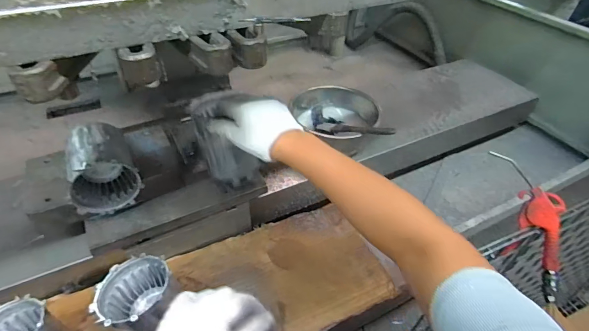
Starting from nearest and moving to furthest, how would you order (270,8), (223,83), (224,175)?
(270,8)
(224,175)
(223,83)

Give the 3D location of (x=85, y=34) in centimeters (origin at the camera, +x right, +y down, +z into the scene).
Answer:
(-17.2, -10.8, 28.7)

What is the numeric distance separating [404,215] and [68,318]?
1.722ft

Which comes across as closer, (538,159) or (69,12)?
(69,12)

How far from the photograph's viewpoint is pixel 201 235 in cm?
61.3

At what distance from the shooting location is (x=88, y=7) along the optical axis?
0.276m

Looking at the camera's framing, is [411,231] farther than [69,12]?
Yes

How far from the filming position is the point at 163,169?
0.561 meters

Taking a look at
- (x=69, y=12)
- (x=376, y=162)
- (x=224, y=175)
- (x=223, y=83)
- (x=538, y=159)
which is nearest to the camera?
(x=69, y=12)

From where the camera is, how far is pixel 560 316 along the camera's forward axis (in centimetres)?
130.1

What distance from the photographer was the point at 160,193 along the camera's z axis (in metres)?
0.567

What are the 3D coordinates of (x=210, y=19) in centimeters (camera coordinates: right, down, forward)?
(-7.9, -13.8, 32.8)

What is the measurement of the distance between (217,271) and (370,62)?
3.270ft

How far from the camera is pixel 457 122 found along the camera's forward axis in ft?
2.811

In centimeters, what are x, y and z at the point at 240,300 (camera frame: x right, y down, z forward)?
(-5.9, 14.6, 37.7)

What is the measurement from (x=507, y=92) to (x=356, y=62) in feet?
1.768

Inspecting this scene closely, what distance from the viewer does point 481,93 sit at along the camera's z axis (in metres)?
0.900

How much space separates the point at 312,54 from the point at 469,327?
1164mm

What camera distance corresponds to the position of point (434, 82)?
3.286 feet

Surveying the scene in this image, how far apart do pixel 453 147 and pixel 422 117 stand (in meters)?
0.157

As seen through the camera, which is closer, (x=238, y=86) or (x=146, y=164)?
(x=146, y=164)

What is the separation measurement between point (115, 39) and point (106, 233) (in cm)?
32.6

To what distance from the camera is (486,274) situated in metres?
0.314
